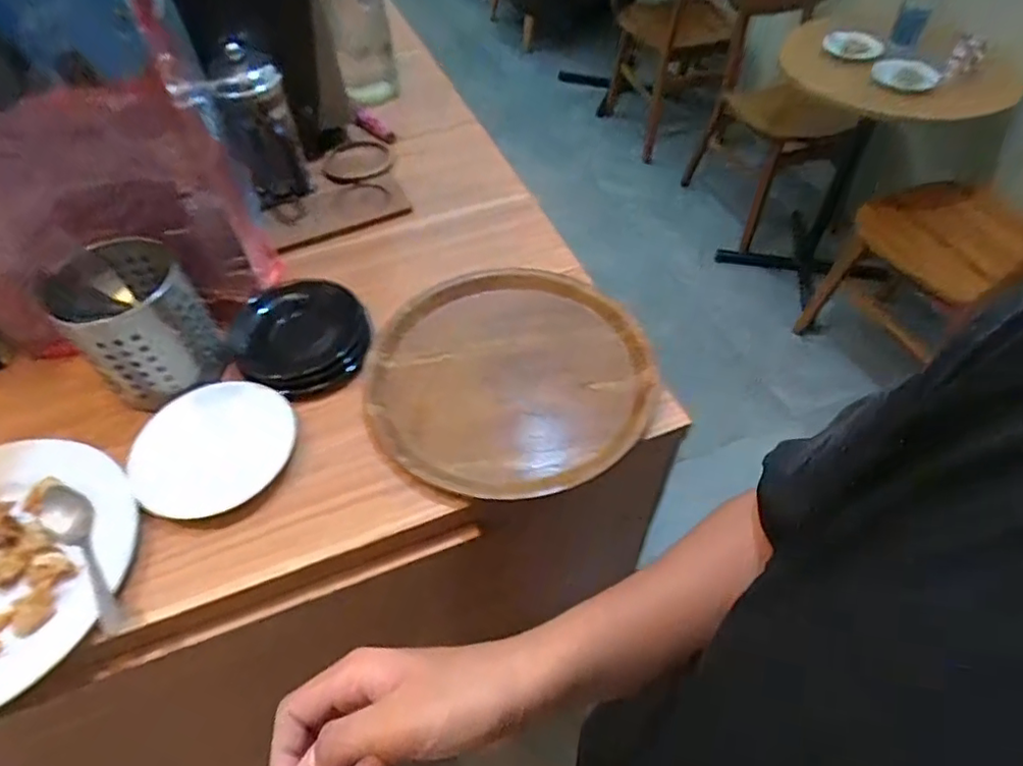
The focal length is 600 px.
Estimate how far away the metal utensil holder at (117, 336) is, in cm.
60.1
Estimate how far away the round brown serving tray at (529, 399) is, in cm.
63.2
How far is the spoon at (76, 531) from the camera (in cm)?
51.5
